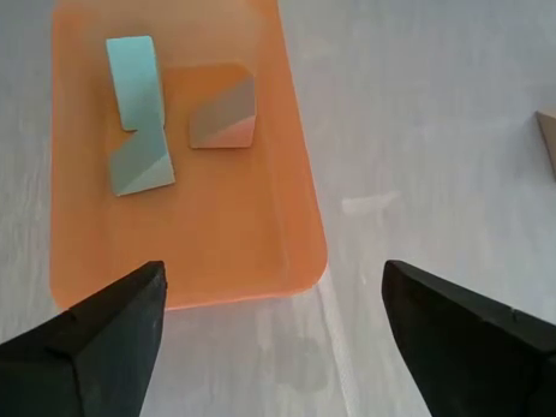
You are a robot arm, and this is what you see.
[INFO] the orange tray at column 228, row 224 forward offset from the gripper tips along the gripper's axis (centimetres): 13.9
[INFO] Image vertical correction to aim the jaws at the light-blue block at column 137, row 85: up
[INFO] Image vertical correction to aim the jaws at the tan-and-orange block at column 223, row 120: up
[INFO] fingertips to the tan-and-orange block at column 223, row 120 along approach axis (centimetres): 15.5
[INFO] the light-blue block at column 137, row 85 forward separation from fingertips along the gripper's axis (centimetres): 16.8
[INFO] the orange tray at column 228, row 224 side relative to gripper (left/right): left
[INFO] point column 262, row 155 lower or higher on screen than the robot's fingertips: higher
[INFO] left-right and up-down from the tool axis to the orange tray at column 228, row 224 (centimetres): 1.4 to the left, then 3.7 down
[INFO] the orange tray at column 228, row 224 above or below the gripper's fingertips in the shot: above
